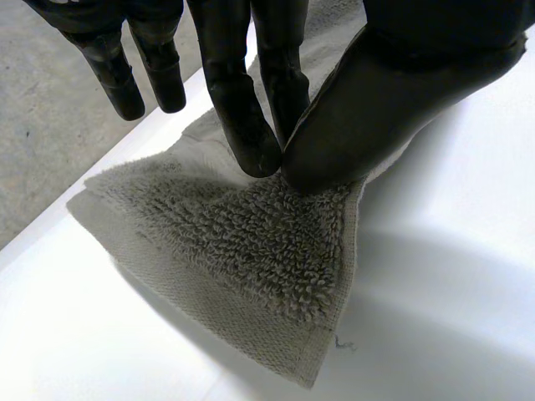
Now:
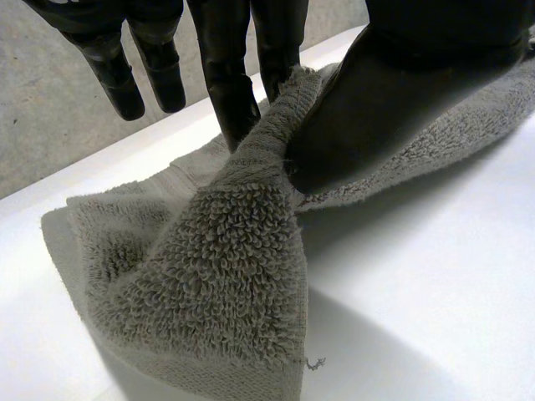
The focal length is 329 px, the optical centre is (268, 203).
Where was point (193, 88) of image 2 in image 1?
[191, 56]
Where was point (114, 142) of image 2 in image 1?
[128, 132]
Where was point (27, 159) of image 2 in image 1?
[50, 169]
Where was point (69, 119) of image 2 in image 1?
[78, 119]
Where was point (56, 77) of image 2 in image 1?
[52, 78]
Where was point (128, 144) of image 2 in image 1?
[142, 129]
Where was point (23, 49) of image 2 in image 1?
[12, 56]
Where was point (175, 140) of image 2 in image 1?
[190, 112]
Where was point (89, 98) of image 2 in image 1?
[91, 92]
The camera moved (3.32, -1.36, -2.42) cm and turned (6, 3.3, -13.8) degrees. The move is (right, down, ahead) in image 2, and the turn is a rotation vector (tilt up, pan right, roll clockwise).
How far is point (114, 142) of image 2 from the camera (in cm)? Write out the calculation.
Same point in image 1: (128, 132)
Lens distortion: small
With the camera's turn undone = (128, 132) rotated by (-6, -3.3, 13.8) degrees = (126, 132)
Shift in x = 126 - 114 = 12 px
Pixels from centre = 126 - 268 = -142 px
Depth = (focal length × move right - pixels from centre × move ahead) / shift = (329 × 3.32 - (-142) × (-2.42)) / 12 = (1092.28 - 343.64) / 12 = 748.64 / 12 = 62.4 cm
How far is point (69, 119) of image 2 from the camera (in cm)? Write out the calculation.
Same point in image 1: (78, 119)
Lens distortion: small
With the camera's turn undone = (78, 119) rotated by (-6, -3.3, 13.8) degrees = (80, 107)
Shift in y = 107 - 119 = -12 px
Pixels from centre = 107 - 203 = -96 px
Depth = (focal length × move down - pixels from centre × move ahead) / shift = (329 × (-1.36) - (-96) × (-2.42)) / (-12) = (-447.44 - 232.32) / (-12) = -679.76 / (-12) = 56.6 cm
